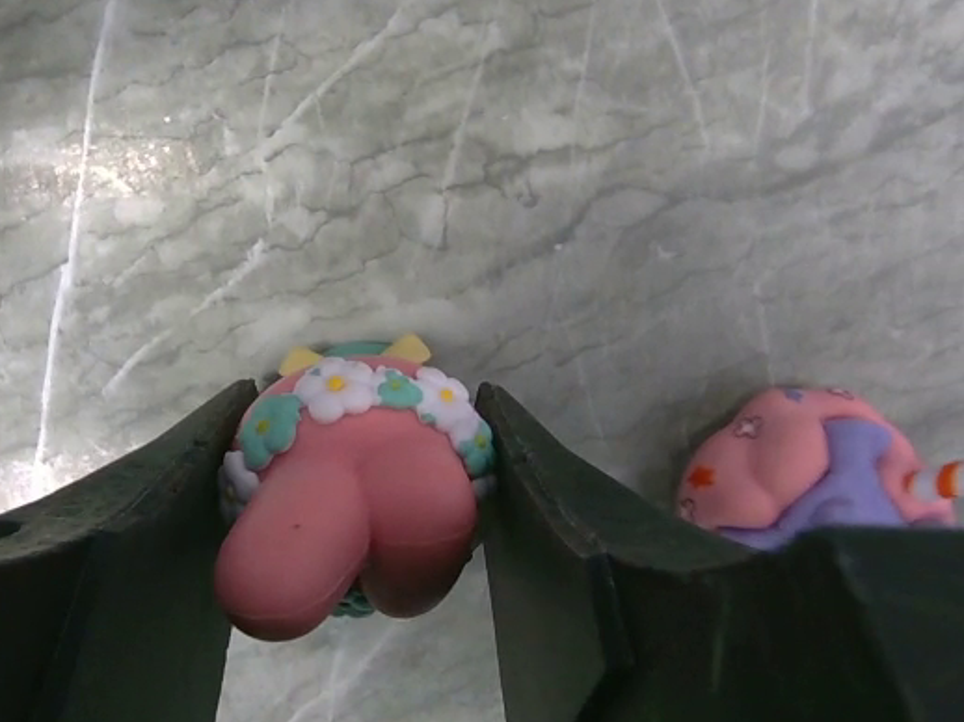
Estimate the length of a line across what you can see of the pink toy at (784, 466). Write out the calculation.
Physical size ≈ 4.7 cm
Edge pixels: (682, 481), (912, 449)
Size in the image = √((912 − 682)² + (481 − 449)²) = 232 px
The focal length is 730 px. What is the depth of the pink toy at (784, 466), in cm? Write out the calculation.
Distance = focal length × physical size / size in the image = 730 × 4.7 / 232 = 14.8 cm
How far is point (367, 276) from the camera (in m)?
0.156
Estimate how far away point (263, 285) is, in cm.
15.5
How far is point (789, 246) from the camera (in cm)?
16.2
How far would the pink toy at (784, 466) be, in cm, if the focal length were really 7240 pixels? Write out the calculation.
Distance = focal length × physical size / size in the image = 7240 × 4.7 / 232 = 146.7 cm
